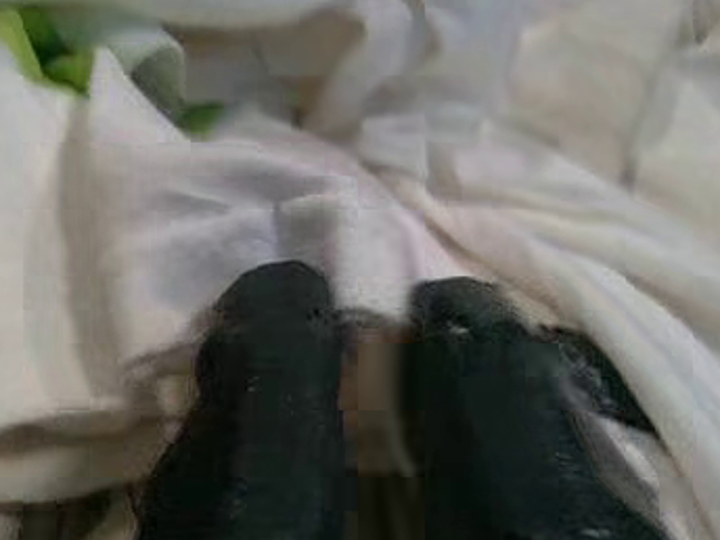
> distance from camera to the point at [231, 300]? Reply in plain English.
Along the camera's viewing axis, the point at [231, 300] is 9.4 centimetres out.
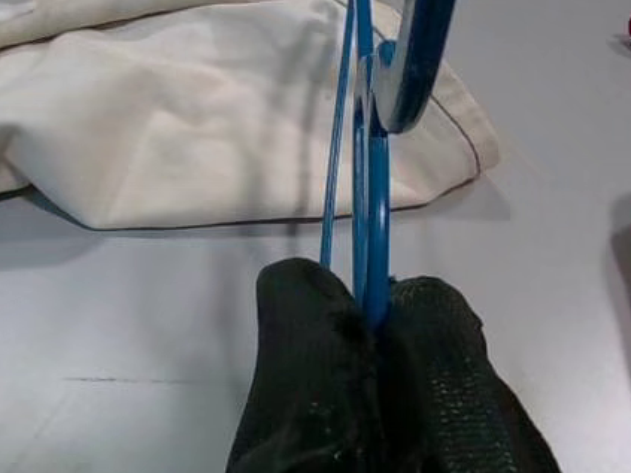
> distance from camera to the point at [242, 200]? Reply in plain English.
Along the camera's viewing axis, the point at [242, 200] is 23.3 centimetres out.
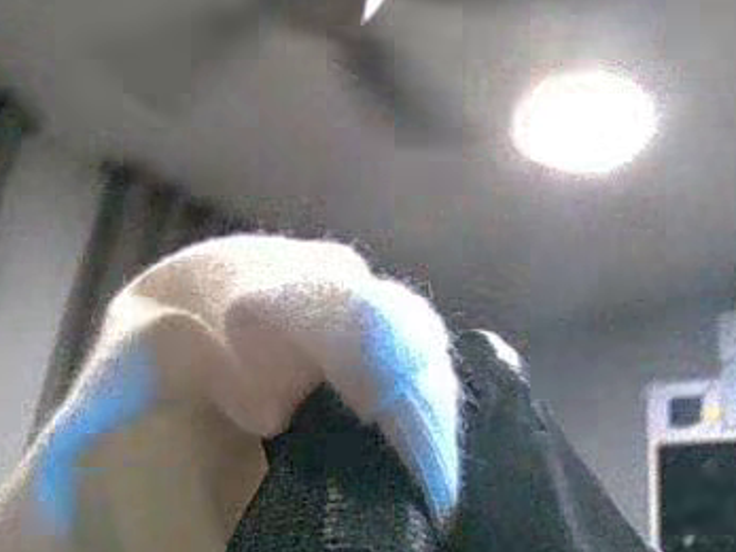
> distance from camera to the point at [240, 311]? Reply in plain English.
Along the camera's viewing axis, the point at [240, 311] is 7.7 centimetres out.
